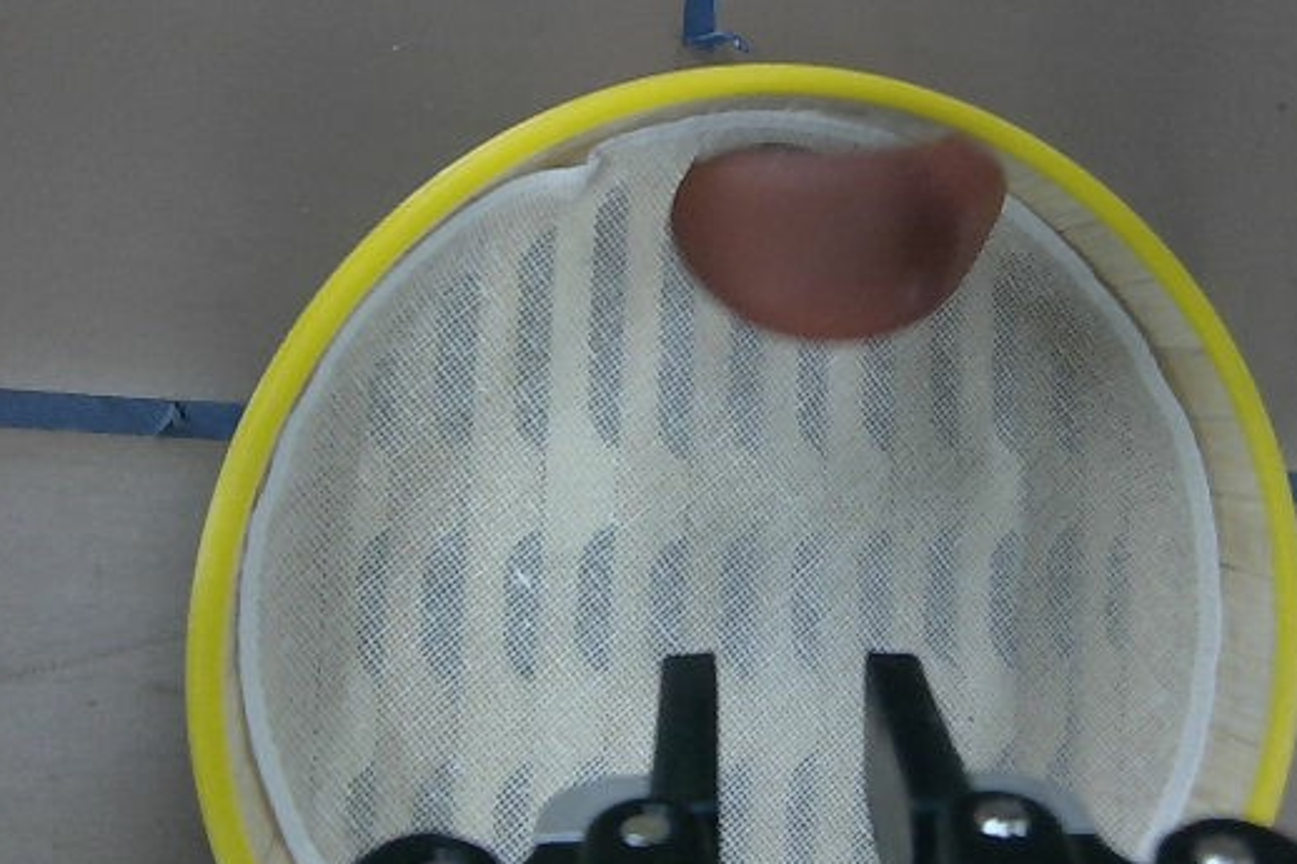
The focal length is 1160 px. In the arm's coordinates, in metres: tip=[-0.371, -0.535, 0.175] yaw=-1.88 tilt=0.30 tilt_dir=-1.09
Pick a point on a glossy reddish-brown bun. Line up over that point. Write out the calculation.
Glossy reddish-brown bun: pixel (812, 244)
Spot straight below the gripper: (634, 589)
Error right in the image ≈ 0.035 m
Error up in the image ≈ 0.084 m
Image right, in the arm's axes = (cos(yaw), sin(yaw)) = (cos(-1.88), sin(-1.88)) = (-0.304, -0.953)
Image up, in the arm's axes = (-sin(yaw), cos(yaw)) = (0.953, -0.304)
Move = error right × image right + error up × image up = 0.035 × (-0.304, -0.953) + 0.084 × (0.953, -0.304) = (0.069, -0.059) m
Goal = tip + move = (-0.371, -0.535) + (0.069, -0.059) = (-0.302, -0.594) m
Distance to move = √(0.069² + (-0.059)²) = 0.091 m
Lined up before moving (within 0.02 m)? 0.091 ≥ 0.02, so no
